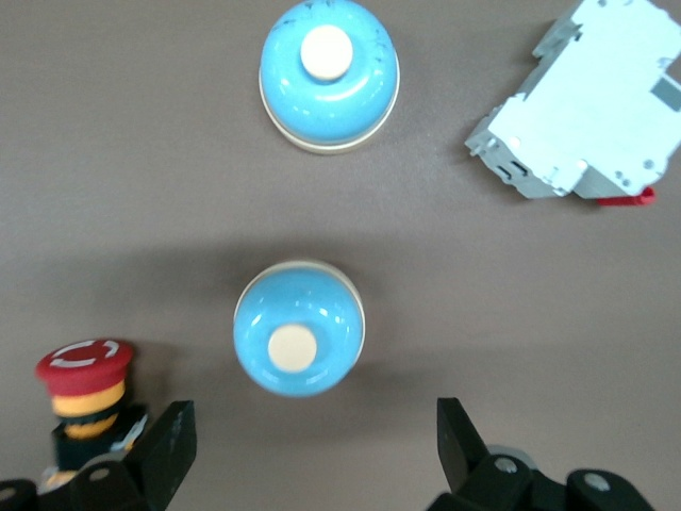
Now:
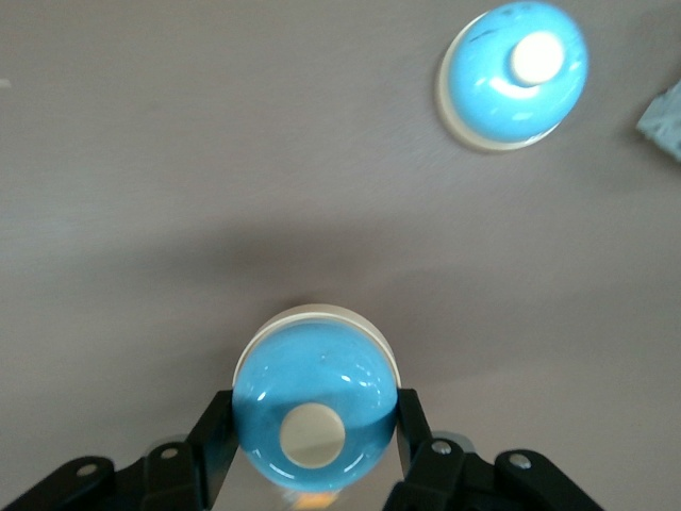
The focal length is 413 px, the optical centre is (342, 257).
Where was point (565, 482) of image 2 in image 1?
on the gripper
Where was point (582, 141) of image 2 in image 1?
[411, 152]
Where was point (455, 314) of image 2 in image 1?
hidden
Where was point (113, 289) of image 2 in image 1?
out of view
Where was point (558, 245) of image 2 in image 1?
[381, 259]
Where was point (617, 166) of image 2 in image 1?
[445, 182]
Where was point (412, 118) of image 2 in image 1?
[236, 110]
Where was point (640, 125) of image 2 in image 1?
[467, 142]
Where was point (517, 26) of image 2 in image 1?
[316, 18]
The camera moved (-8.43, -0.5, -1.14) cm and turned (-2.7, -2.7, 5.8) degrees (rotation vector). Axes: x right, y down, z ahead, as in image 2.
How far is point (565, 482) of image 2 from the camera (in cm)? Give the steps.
Same point in image 1: it moves with the camera, so can't triangulate
Depth ≈ 9.6 cm
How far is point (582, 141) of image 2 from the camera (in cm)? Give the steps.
Same point in image 1: (411, 152)
Lens distortion: small
Corrected for the turn = (411, 152) rotated by (2.7, 2.7, -5.8) degrees = (420, 122)
Parallax in x = 420 - 582 = -162 px
Pixels from centre = 420 - 342 = 78 px
Depth = (focal length * move right - pixels from centre * move ahead) / parallax = (413 * (-8.43) - 78 * (-1.14)) / (-162) = (-3481.59 - (-88.92)) / (-162) = -3392.67 / (-162) = 20.9 cm
